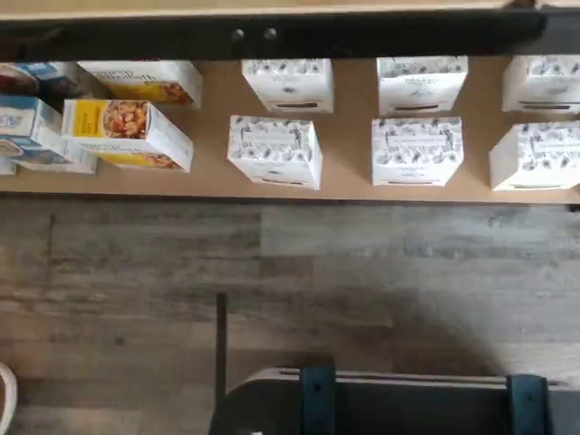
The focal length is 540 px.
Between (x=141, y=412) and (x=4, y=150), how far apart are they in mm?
526

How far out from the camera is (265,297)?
1.025 m

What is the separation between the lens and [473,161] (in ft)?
3.065

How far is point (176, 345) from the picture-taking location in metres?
1.038

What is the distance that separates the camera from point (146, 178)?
100.9cm

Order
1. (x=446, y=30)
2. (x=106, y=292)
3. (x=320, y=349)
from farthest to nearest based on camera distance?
(x=106, y=292), (x=320, y=349), (x=446, y=30)

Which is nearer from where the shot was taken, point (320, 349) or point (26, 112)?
point (26, 112)

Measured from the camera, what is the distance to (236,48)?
0.359 meters

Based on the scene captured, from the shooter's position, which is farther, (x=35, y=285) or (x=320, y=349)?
(x=35, y=285)

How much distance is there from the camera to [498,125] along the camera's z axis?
3.062ft

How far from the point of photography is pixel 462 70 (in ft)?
2.555

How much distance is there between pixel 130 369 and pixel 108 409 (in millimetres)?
85

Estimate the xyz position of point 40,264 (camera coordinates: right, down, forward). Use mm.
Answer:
(-511, 73, 1093)

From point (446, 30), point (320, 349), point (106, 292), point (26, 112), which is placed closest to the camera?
point (446, 30)

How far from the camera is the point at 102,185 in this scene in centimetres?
101.9

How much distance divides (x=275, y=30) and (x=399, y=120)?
1.525 feet

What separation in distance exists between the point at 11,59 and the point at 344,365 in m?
0.761

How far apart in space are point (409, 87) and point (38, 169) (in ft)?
2.257

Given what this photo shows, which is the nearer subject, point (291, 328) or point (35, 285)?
point (291, 328)

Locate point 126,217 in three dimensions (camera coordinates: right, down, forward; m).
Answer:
(-0.338, -0.019, 1.080)

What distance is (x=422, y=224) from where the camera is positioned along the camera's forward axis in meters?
1.000

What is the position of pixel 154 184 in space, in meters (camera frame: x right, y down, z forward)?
(-0.263, -0.079, 1.006)

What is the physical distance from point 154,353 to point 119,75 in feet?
1.674
